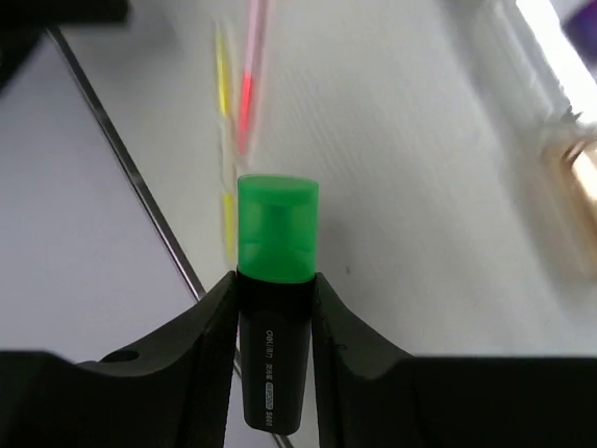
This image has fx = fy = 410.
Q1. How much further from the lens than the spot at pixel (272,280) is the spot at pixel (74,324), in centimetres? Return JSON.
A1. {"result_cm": 20.6}

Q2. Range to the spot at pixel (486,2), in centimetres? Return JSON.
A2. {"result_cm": 19.1}

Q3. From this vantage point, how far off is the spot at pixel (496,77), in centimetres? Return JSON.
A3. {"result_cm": 19.5}

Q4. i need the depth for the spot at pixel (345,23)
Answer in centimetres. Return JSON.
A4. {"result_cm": 21.5}

